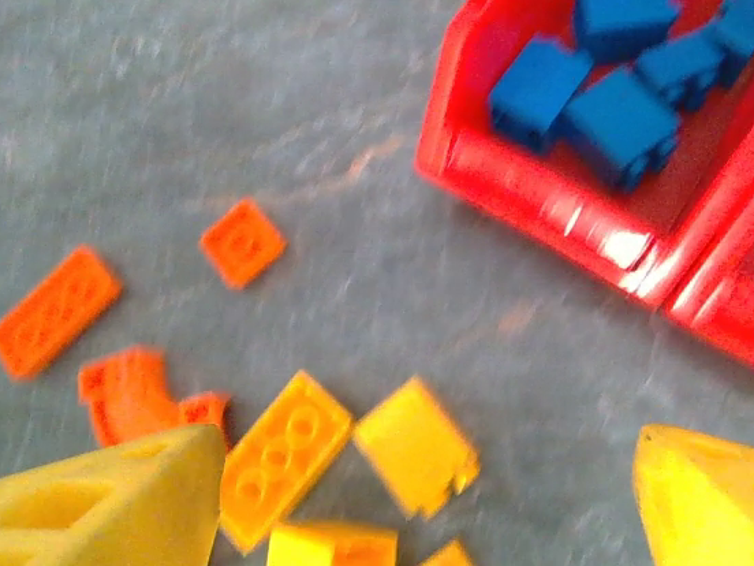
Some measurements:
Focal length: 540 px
Measured along the approach axis, the fingertips are short of the yellow legos seen at (415, 446) by 81 mm.
The side offset from the fingertips to the yellow legos seen at (415, 446) works out to 5 mm left.
